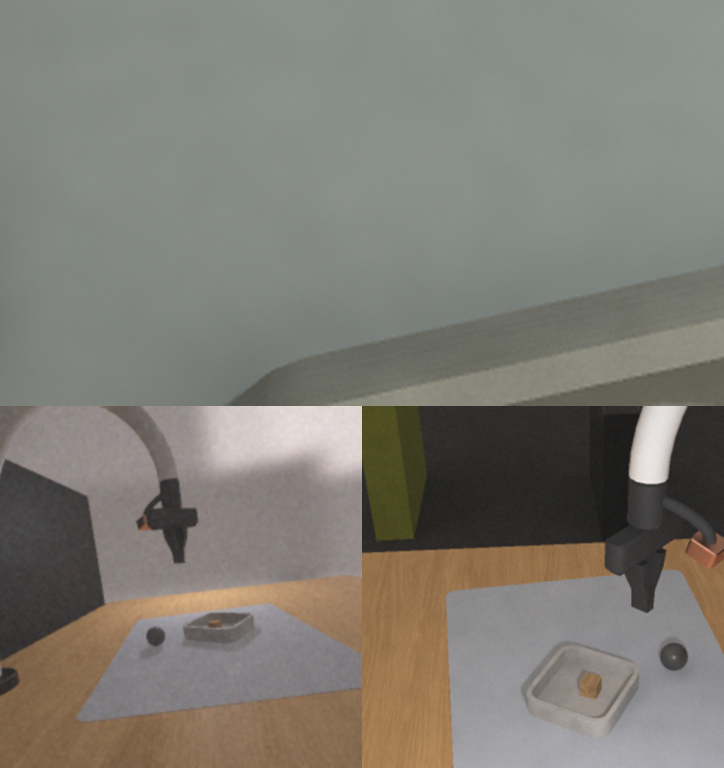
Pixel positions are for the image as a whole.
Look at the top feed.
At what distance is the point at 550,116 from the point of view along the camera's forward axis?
9.87 inches

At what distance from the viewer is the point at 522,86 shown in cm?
24.9

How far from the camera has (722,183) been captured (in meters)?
0.255

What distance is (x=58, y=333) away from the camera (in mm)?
253

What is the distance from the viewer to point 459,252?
0.255m

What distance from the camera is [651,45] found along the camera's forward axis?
0.249 m

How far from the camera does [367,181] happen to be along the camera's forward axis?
25.1cm
